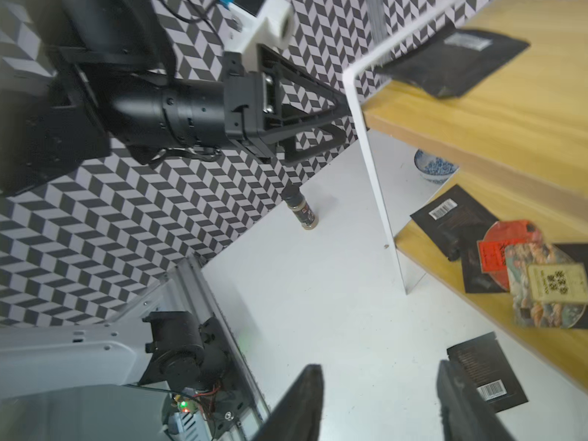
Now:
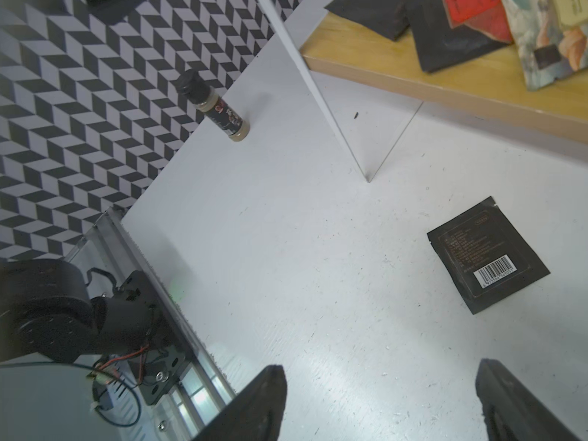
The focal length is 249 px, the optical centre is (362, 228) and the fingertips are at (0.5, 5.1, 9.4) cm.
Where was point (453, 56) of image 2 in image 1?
[480, 288]
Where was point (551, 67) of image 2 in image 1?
[526, 319]
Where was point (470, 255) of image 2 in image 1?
[475, 374]
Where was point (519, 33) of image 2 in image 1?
[514, 295]
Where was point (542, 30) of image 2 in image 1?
[524, 298]
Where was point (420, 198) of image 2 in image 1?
[443, 318]
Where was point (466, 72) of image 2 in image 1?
[486, 298]
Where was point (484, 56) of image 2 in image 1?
[496, 293]
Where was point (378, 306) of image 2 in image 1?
[405, 396]
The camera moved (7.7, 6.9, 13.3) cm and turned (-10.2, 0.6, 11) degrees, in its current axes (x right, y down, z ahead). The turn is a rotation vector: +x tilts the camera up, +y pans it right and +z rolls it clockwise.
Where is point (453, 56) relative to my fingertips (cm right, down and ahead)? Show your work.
In image 1: (480, 288)
Lens distortion: small, but non-square pixels can throw off triangulation
Depth ≈ 13.5 cm
Right of the camera ≈ 4.9 cm
Down from the camera ≈ -8.7 cm
From the fingertips = (right, down, depth) − fingertips = (4.9, -8.7, 13.5) − (0.5, 5.1, 9.4) = (4.4, -13.8, 4.1) cm
If I closed now, would that point be between the fingertips? no
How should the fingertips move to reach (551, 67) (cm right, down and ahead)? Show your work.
In image 1: (526, 319)
Lens distortion: small, but non-square pixels can throw off triangulation
Depth ≈ 11.6 cm
Right of the camera ≈ 8.8 cm
Down from the camera ≈ -7.0 cm
From the fingertips = (right, down, depth) − fingertips = (8.8, -7.0, 11.6) − (0.5, 5.1, 9.4) = (8.3, -12.1, 2.2) cm
If I closed now, would that point be between the fingertips? no
